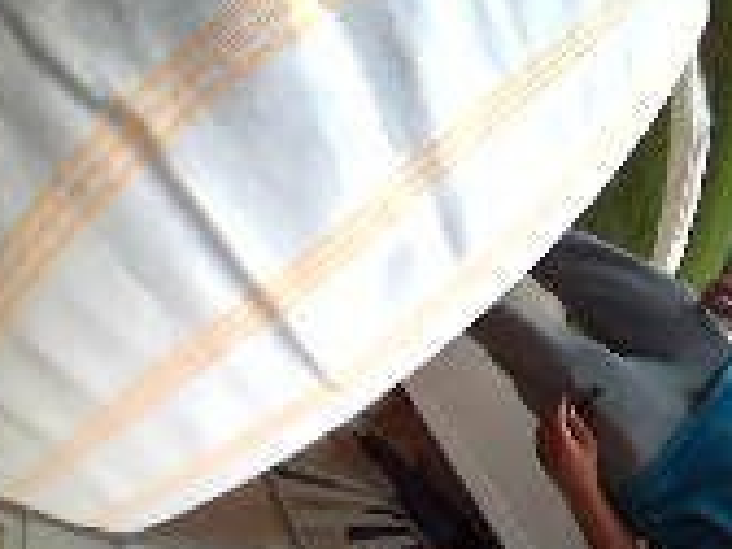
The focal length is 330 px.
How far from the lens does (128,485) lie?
13.7 cm

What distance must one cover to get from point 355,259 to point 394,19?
0.07 meters

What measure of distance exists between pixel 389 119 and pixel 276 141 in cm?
3.4

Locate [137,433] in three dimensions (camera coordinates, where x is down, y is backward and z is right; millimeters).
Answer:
(73, -115, -95)

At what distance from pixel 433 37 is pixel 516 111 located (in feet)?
0.16

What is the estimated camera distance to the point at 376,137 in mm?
89

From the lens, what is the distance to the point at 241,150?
73mm

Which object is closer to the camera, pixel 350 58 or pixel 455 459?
pixel 350 58

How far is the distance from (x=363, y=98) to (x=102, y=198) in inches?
2.89

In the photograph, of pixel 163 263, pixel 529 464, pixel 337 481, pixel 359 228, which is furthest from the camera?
pixel 529 464

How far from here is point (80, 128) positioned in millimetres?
52

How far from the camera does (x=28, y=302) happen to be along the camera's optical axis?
66 millimetres

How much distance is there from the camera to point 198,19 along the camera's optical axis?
0.168 ft

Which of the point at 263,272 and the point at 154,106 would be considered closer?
the point at 154,106

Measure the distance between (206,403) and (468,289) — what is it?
0.410ft

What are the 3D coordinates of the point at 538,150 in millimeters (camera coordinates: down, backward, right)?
(-49, -125, 74)

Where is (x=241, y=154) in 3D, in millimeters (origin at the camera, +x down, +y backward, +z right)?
(-30, -74, -31)

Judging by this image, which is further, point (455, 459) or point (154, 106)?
point (455, 459)

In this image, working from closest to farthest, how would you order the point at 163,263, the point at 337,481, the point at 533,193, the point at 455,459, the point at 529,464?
the point at 163,263 < the point at 533,193 < the point at 337,481 < the point at 529,464 < the point at 455,459

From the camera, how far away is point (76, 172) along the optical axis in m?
0.06

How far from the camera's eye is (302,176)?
85 mm

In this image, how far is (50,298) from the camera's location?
0.07m

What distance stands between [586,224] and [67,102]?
2196 mm
